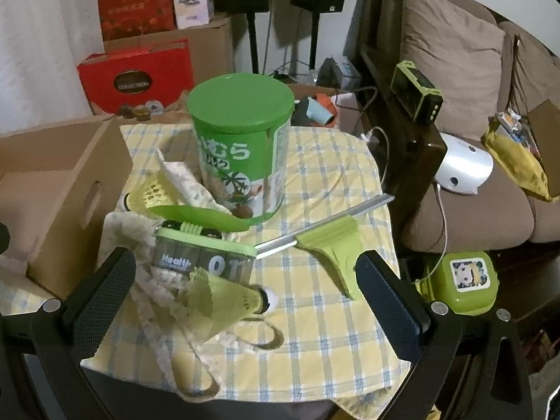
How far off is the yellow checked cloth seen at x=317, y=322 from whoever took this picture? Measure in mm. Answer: 224
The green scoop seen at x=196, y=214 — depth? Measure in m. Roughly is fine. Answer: 0.27
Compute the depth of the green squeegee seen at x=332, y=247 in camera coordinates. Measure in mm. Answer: 258
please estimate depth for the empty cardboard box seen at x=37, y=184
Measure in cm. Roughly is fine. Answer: 37
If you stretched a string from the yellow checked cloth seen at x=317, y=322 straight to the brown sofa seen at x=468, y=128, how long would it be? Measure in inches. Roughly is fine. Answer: 37
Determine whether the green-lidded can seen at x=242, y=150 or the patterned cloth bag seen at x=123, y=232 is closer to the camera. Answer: green-lidded can
